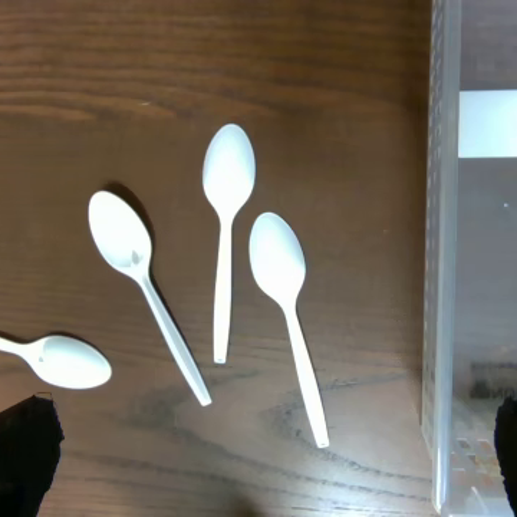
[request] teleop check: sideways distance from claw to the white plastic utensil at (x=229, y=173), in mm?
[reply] left: 30 millimetres
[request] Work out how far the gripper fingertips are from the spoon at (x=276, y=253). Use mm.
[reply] roughly 235 millimetres
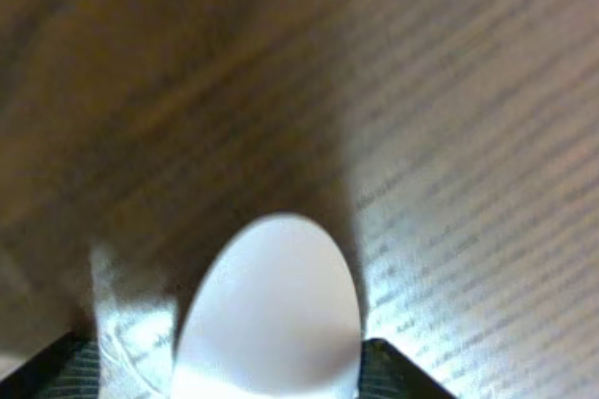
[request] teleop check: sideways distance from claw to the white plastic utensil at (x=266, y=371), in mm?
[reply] right: 8 millimetres
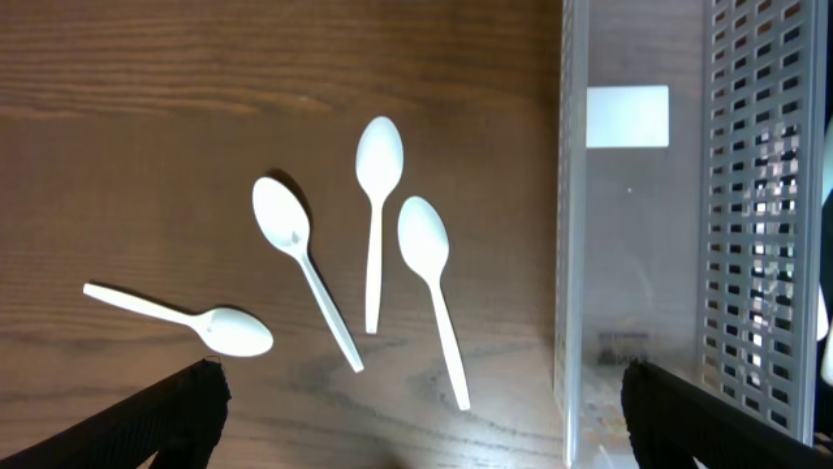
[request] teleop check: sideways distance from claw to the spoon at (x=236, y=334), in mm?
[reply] left: 148 millimetres
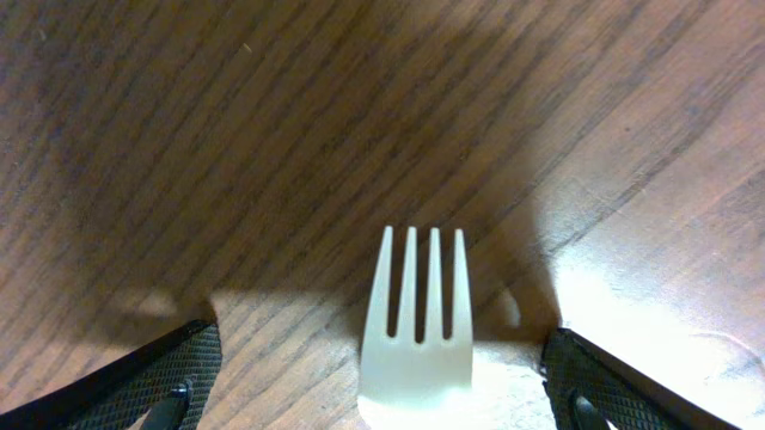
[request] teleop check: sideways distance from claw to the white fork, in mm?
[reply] right: 9 millimetres
